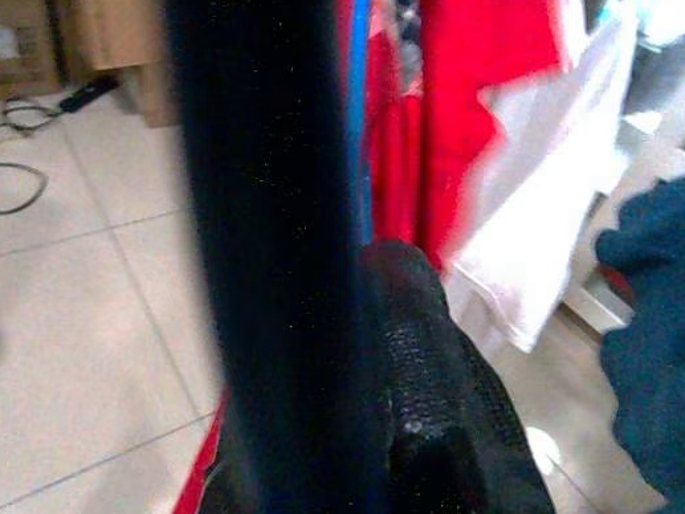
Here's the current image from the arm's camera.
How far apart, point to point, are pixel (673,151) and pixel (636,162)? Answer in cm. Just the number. 5.5
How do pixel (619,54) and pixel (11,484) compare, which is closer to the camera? pixel (619,54)
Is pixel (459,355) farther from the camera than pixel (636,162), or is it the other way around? pixel (636,162)
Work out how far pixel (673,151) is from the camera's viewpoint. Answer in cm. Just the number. 90.2
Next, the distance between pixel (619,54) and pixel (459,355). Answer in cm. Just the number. 46.8
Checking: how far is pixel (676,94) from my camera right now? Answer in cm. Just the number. 86.6
